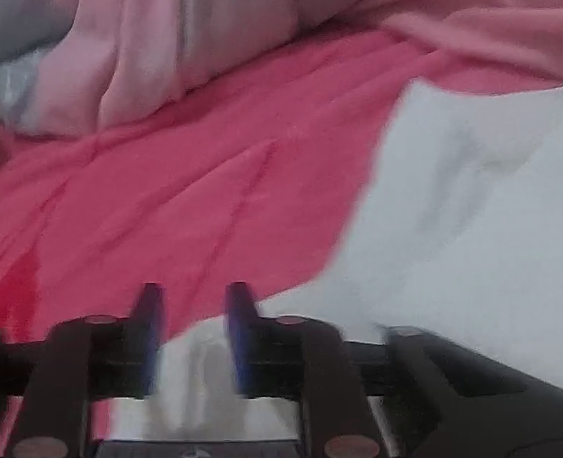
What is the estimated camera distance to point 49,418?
6.3 cm

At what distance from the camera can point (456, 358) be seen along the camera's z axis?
0.292 ft

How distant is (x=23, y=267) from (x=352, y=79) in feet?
0.564

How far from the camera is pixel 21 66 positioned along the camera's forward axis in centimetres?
27.1

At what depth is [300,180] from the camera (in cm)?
20.1

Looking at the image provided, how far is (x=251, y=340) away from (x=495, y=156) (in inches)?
4.01

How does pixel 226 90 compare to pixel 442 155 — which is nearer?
pixel 442 155

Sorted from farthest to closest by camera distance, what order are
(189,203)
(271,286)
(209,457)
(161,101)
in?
1. (161,101)
2. (189,203)
3. (271,286)
4. (209,457)

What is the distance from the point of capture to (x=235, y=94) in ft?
0.771

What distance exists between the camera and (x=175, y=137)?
9.29 inches

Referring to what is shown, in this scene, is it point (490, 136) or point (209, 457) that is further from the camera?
point (490, 136)

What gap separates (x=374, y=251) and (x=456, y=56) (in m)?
0.095

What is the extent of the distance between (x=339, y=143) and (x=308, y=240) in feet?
0.135

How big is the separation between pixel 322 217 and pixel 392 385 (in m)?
0.105

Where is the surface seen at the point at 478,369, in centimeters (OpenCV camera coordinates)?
(3.3, 2.3, 8.3)

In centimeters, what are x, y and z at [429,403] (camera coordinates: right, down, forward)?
(2.2, 2.5, 7.2)

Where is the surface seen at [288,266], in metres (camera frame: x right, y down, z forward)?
(0.003, 0.013, 0.186)

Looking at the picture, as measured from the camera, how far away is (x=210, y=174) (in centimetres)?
21.7

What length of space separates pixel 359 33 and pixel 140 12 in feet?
0.333

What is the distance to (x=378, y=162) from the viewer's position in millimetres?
168

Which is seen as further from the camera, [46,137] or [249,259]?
[46,137]

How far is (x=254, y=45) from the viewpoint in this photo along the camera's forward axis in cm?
24.3

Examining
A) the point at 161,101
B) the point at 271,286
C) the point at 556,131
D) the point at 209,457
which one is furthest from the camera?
the point at 161,101
